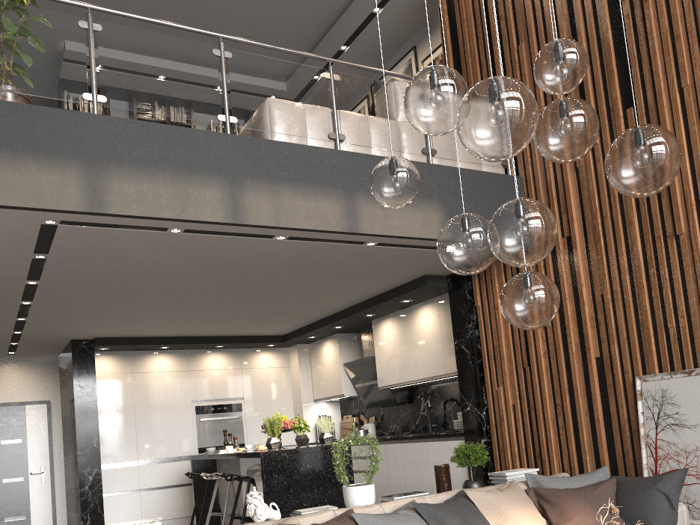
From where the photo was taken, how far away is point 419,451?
6.56 metres

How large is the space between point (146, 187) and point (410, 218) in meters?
1.93

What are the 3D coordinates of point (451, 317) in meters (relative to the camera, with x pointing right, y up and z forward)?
(0.96, -0.52, 6.22)

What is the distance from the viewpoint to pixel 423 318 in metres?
6.93

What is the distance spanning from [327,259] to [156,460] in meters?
4.40

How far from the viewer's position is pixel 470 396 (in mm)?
5907

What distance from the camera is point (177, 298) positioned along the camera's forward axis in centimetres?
616

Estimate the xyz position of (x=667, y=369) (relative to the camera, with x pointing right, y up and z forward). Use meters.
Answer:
(2.15, -0.72, 4.39)

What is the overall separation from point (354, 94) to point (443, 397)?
3.58m

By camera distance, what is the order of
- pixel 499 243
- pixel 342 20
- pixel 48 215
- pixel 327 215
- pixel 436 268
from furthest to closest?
pixel 342 20 > pixel 436 268 > pixel 327 215 > pixel 48 215 > pixel 499 243

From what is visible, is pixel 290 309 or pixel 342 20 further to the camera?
pixel 342 20

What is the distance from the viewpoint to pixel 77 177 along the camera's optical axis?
12.6ft

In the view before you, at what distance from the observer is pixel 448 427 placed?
7107 millimetres

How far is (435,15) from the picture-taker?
25.6 ft

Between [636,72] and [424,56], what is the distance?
11.3ft

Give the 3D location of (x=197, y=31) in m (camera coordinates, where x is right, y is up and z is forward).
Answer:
(-1.00, 1.49, 4.60)

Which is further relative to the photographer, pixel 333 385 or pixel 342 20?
pixel 333 385

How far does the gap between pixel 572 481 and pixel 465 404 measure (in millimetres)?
1783

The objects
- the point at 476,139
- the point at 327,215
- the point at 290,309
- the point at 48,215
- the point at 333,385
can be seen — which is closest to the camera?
the point at 476,139

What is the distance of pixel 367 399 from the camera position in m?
8.27

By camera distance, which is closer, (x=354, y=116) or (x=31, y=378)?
(x=354, y=116)

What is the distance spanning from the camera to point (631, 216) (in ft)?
15.6

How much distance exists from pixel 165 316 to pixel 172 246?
253 centimetres
